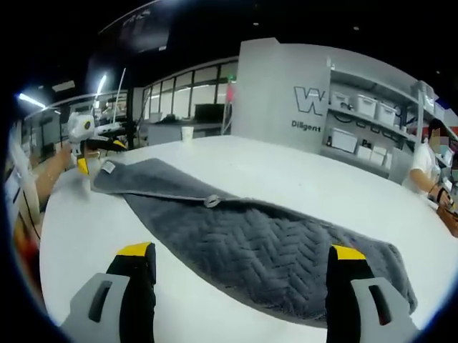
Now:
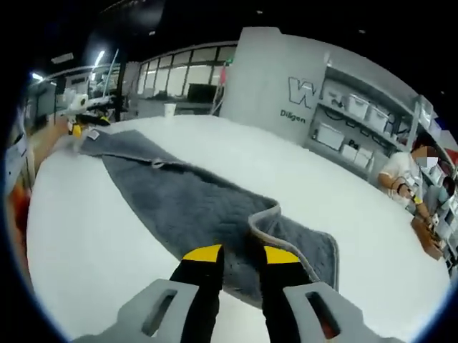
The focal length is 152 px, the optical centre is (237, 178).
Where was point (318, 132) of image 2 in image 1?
[332, 138]
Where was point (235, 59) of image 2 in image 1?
[239, 75]
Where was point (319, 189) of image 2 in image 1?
[364, 201]
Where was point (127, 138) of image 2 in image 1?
[151, 169]
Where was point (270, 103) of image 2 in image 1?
[280, 116]
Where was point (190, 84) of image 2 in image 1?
[196, 105]
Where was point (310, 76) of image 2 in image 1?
[315, 82]
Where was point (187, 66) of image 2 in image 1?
[190, 88]
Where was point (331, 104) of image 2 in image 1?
[341, 108]
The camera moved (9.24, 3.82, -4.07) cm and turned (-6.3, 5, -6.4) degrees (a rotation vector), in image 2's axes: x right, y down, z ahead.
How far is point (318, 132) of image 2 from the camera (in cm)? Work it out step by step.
Match in image 1: (332, 138)
Lens distortion: too large to triangulate
Depth by eye ≈ 188.4 cm
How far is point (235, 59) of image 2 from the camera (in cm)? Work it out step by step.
Match in image 1: (239, 75)
Lens distortion: too large to triangulate
Depth by eye ≈ 224.9 cm
